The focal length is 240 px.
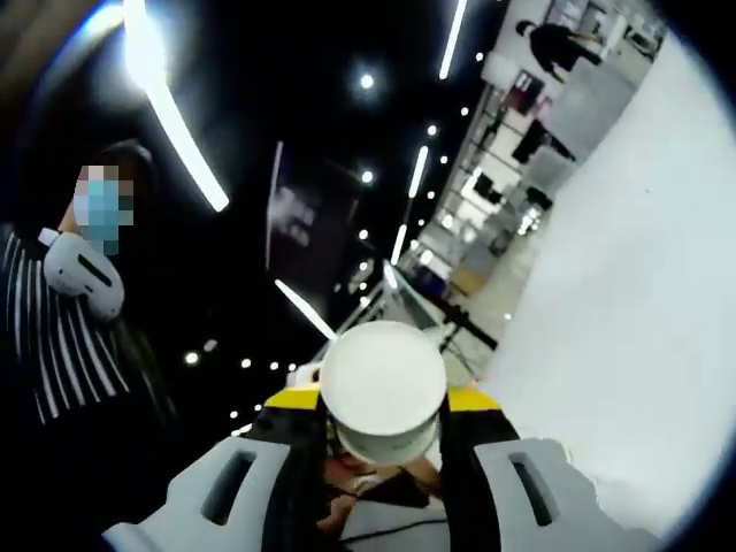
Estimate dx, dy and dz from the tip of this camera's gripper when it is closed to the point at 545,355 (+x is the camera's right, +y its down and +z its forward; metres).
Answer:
(0.300, 0.087, 0.239)

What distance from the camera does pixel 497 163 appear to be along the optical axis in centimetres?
451.0

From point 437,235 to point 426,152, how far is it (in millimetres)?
2055

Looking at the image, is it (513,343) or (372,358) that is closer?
(372,358)

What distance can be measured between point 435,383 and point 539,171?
2.205 metres

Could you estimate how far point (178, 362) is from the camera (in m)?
2.655

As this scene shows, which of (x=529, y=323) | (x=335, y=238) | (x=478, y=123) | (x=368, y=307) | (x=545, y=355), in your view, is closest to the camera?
(x=545, y=355)

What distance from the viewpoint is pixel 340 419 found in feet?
0.263

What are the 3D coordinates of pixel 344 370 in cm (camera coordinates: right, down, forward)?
(-1.4, 3.6, 9.2)

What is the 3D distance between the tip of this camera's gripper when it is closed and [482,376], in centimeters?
55.1

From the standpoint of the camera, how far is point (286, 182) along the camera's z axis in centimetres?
68.5

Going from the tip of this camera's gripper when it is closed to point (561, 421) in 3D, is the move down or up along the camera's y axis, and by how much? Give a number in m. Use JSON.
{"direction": "down", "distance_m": 0.132}

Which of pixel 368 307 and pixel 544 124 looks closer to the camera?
pixel 544 124

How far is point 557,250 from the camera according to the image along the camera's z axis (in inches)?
24.29

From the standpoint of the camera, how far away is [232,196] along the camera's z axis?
86.27 inches

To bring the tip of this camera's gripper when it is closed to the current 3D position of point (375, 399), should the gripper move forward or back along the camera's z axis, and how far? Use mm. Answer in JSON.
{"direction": "back", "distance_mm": 42}

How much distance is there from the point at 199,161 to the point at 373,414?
251.8cm

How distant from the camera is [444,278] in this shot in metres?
5.532

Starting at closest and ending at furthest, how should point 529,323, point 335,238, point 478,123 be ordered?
point 529,323 < point 335,238 < point 478,123

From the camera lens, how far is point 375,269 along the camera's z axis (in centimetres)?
627.4

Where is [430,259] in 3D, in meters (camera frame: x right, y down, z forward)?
(1.213, -0.499, 5.734)

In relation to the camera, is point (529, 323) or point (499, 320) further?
point (499, 320)

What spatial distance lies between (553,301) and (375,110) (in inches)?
135.37

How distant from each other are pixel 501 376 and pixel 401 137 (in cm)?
411.7

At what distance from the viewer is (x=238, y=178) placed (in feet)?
6.946

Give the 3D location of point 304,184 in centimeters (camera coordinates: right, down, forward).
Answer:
(-22.4, -28.4, 66.4)

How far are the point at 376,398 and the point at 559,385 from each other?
0.353 meters
